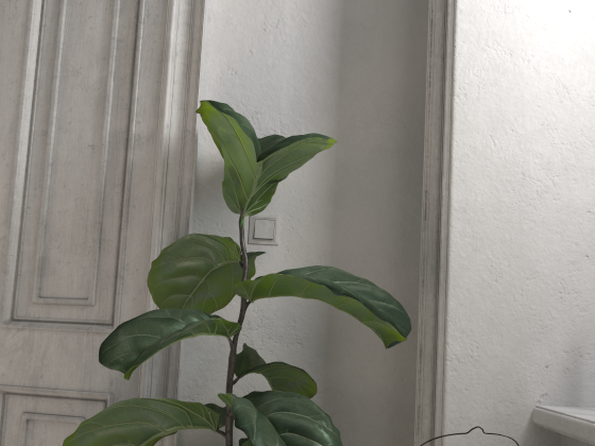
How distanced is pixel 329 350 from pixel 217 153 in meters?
0.60

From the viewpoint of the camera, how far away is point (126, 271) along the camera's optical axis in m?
2.52

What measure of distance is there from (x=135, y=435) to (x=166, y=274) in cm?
39

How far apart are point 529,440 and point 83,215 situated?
132 cm

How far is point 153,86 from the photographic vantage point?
8.42 feet

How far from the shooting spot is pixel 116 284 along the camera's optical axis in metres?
2.55

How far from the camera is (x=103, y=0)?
106 inches

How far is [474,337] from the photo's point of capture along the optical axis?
2.12 meters

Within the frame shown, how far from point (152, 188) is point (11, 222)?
0.45 metres

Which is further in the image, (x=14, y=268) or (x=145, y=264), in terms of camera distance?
(x=14, y=268)

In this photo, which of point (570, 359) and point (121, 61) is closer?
point (570, 359)

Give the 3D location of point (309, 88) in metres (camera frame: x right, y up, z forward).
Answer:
(0.03, 0.37, 2.55)

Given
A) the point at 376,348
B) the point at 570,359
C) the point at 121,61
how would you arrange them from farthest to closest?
the point at 121,61, the point at 376,348, the point at 570,359

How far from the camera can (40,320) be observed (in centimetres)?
262

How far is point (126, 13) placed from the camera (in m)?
2.65

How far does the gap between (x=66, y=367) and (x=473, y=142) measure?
1.23 m

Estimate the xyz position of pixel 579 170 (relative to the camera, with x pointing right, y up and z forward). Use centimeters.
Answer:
(66, 12, 218)

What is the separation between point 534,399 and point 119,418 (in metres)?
0.94

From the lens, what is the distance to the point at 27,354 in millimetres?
2601

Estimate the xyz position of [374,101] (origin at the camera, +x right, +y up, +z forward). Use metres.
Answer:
(0.21, 0.33, 2.56)

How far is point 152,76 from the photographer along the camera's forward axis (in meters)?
2.57

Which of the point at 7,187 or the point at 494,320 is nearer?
the point at 494,320

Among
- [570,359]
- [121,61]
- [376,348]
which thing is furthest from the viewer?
[121,61]
